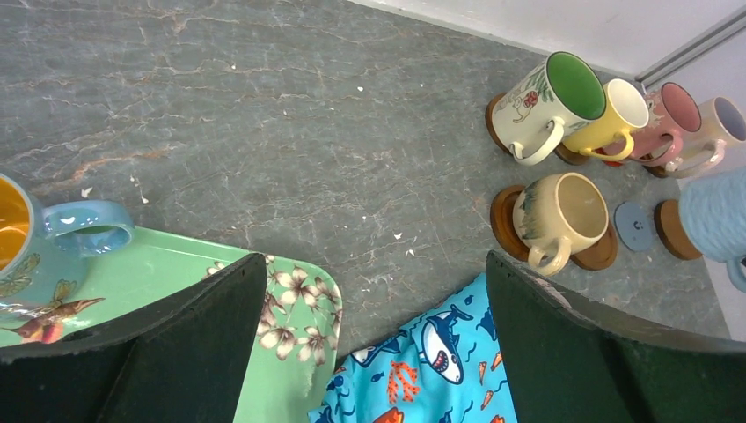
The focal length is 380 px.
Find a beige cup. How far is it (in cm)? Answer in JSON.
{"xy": [574, 198], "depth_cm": 48.0}
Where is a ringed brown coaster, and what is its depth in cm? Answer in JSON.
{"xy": [669, 228], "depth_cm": 64.4}
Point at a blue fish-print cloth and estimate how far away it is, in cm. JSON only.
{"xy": [428, 376], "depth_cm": 36.9}
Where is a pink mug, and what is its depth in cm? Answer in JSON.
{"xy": [675, 122], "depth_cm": 54.8}
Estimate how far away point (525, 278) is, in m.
0.110
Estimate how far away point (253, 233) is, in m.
0.392
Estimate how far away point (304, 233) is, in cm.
41.2
